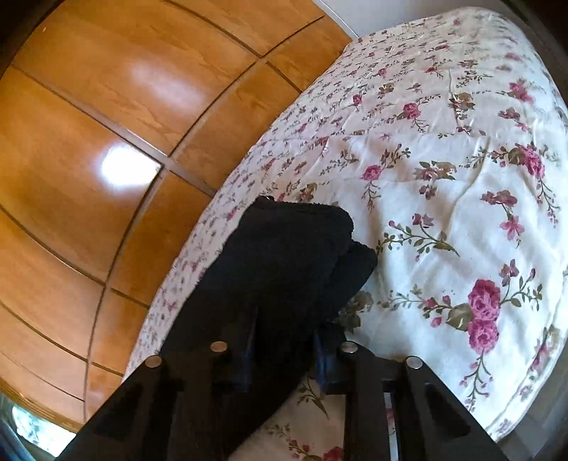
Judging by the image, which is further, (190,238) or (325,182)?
(190,238)

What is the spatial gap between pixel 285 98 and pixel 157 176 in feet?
1.410

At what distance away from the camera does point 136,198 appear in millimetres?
467

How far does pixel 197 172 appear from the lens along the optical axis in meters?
0.521

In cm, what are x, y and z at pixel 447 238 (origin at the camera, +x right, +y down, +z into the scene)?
(8.0, -0.4, 8.5)

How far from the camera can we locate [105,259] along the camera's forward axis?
1.536 ft

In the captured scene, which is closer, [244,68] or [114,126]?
[114,126]

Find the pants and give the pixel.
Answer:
(290, 255)

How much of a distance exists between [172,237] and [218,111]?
0.366 m

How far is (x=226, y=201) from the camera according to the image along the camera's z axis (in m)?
0.401

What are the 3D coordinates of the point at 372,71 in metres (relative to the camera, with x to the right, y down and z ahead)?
(0.153, -0.300, 0.258)

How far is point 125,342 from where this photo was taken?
55.7cm

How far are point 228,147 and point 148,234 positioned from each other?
320 mm

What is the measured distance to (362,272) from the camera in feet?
0.346

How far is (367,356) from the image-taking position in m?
0.069

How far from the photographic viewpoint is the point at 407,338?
0.077 m

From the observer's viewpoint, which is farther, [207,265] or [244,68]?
[244,68]

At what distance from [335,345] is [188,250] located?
41.4 centimetres
